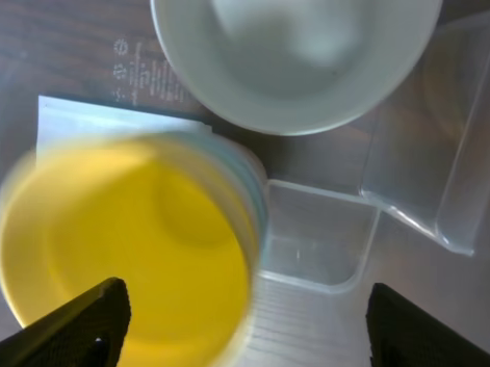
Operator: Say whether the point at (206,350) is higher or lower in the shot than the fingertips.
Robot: In the shot, the point at (206,350) appears lower than the fingertips.
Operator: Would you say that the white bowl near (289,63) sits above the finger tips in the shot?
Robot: Yes.
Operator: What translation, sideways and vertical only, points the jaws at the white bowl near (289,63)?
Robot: Move 25 mm to the right and 55 mm up.
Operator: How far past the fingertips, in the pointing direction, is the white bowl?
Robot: About 130 mm along the axis.
